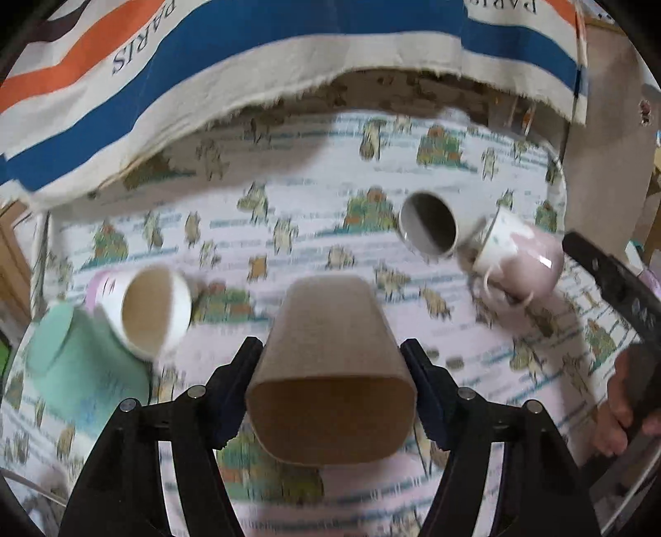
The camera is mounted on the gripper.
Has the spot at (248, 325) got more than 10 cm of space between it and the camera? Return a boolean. True
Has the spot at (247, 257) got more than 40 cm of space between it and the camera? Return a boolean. False
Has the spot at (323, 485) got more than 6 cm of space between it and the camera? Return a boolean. True
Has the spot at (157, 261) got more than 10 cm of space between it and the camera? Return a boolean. True
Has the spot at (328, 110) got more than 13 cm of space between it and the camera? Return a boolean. True
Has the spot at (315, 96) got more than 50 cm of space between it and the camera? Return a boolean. False
